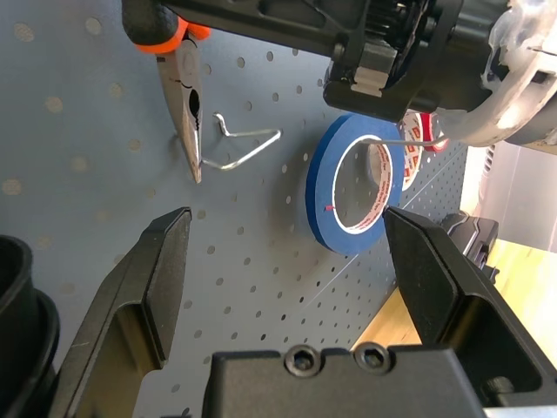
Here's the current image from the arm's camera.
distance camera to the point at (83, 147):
6.0 inches
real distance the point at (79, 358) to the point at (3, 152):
4.2 inches
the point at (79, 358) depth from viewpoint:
2.6 inches
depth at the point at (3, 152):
5.1 inches
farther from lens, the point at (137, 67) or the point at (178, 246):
The point at (137, 67)
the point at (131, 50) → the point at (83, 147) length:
2.0 inches
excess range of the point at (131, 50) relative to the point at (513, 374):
3.5 inches
